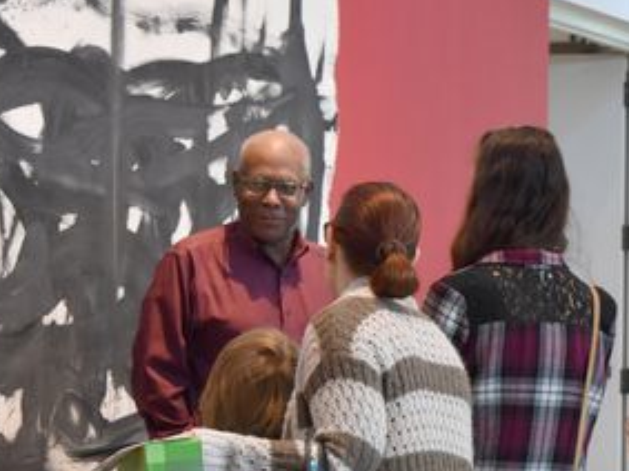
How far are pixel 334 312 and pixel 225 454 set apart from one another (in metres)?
0.31

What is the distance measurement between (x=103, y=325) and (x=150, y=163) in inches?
17.0

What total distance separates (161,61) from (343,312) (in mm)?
2033

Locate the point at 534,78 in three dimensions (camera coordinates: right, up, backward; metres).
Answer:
(0.78, 0.55, -7.33)

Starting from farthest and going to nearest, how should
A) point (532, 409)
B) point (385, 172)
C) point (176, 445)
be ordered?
point (385, 172) → point (532, 409) → point (176, 445)

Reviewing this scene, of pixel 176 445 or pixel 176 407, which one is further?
pixel 176 407

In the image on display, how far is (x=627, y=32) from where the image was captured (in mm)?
9386

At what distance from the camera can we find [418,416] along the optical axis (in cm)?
315

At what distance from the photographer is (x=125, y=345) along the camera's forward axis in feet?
16.3

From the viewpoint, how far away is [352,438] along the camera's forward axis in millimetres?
3035

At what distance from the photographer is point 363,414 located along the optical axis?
10.0 feet

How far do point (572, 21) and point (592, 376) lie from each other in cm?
518

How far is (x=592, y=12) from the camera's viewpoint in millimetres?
8785

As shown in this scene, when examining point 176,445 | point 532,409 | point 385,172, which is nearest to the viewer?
point 176,445

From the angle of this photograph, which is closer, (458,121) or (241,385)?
(241,385)

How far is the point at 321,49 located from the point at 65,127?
126cm

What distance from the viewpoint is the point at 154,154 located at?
5.06 m

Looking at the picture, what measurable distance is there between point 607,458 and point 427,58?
3.56 metres

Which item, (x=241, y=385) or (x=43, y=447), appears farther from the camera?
(x=43, y=447)

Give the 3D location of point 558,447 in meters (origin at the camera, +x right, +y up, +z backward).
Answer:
(0.44, -0.38, -3.69)

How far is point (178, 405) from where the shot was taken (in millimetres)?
4253

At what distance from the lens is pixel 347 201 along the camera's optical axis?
130 inches

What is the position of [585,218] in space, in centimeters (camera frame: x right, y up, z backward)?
(129, 8, -981)
